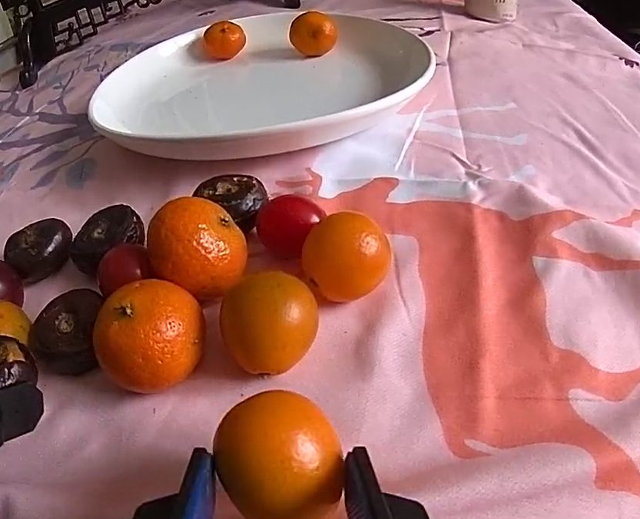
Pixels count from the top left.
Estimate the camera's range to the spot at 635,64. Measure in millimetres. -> I'd estimate 378 millimetres.
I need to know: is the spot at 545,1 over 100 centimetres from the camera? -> no
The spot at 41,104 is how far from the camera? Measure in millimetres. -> Somewhere near 452 millimetres.
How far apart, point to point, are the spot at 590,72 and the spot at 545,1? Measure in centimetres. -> About 31.0 centimetres, straight-line.
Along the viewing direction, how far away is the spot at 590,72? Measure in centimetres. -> It's roughly 36.5 centimetres from the lens.
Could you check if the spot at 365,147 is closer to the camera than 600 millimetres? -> yes
